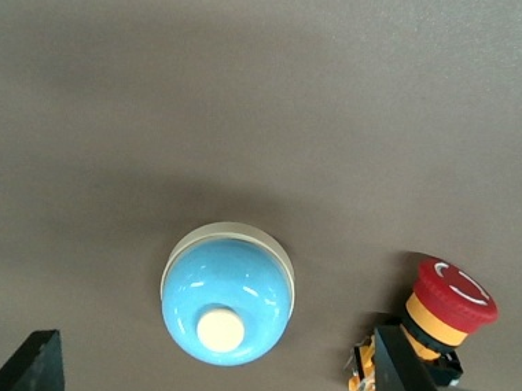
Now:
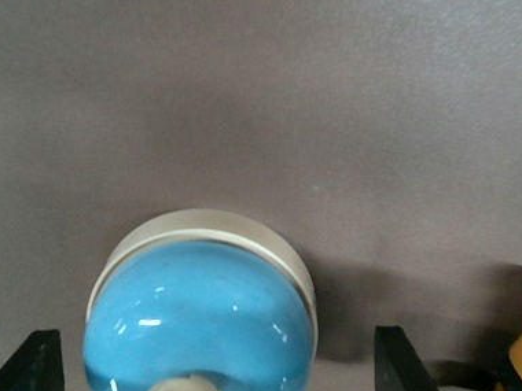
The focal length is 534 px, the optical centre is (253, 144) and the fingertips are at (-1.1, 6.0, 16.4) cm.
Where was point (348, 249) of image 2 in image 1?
[310, 242]
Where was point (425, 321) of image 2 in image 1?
[356, 287]
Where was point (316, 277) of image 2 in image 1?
[293, 261]
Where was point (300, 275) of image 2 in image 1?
[284, 260]
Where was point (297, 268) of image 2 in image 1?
[282, 255]
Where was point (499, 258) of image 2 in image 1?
[398, 248]
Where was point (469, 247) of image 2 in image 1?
[381, 241]
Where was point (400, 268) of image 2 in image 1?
[341, 254]
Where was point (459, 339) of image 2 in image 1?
[378, 298]
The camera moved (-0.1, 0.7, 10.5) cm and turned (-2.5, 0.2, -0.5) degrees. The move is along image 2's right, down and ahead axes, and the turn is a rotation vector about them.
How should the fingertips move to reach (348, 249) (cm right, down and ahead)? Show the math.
In image 1: (310, 242)
Lens distortion: small
With the camera's turn undone = (310, 242) rotated by (2.5, -0.2, 0.5) degrees = (307, 219)
Disparity in x = 307 - 348 = -41 px
Pixels from centre = 307 - 253 = 54 px
Depth = (focal length * move right - pixels from centre * move ahead) / disparity = (534 * (-0.1) - 54 * 10.5) / (-41) = (-53.4 - 567) / (-41) = -620.4 / (-41) = 15.1 cm
Right of the camera = (x - centre x) * depth / focal length = (348 - 253) * 15.1 / 534 = 2.7 cm
Down from the camera = (y - centre y) * depth / focal length = (249 - 144) * 15.1 / 534 = 3.0 cm
Offset = (right, down, depth) - fingertips = (2.7, 3.0, 15.1) - (-1.1, 6.0, 16.4) = (3.8, -3.0, -1.3) cm
Between the fingers? no
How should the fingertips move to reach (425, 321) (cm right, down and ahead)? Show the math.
In image 1: (356, 287)
Lens distortion: small
With the camera's turn undone = (356, 287) rotated by (2.5, -0.2, 0.5) degrees = (352, 263)
Disparity in x = 352 - 425 = -73 px
Pixels from centre = 352 - 253 = 99 px
Depth = (focal length * move right - pixels from centre * move ahead) / disparity = (534 * (-0.1) - 99 * 10.5) / (-73) = (-53.4 - 1039.5) / (-73) = -1092.9 / (-73) = 15.0 cm
Right of the camera = (x - centre x) * depth / focal length = (425 - 253) * 15.0 / 534 = 4.8 cm
Down from the camera = (y - centre y) * depth / focal length = (321 - 144) * 15.0 / 534 = 5.0 cm
Offset = (right, down, depth) - fingertips = (4.8, 5.0, 15.0) - (-1.1, 6.0, 16.4) = (5.9, -1.0, -1.4) cm
Between the fingers? no
